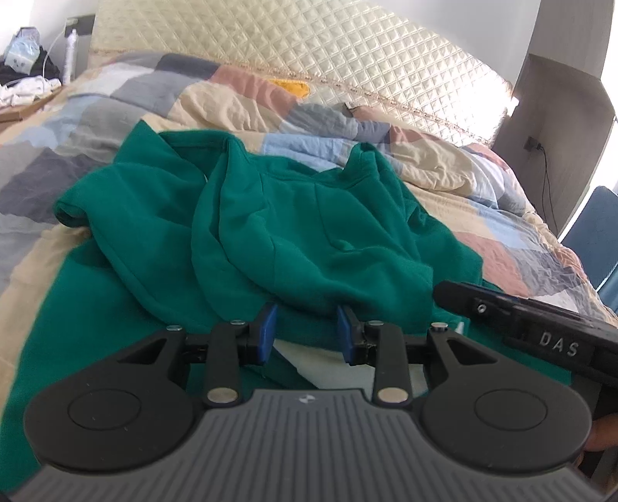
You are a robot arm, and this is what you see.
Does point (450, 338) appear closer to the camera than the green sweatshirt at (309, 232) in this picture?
Yes

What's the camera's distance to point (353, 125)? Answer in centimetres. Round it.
It's about 63 centimetres away.

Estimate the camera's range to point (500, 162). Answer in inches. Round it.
Somewhere near 37 inches.

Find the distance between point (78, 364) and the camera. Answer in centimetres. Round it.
Its depth is about 14 centimetres.

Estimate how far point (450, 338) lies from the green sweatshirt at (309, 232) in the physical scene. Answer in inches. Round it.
Around 9 inches, point to point.

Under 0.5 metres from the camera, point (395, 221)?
Yes

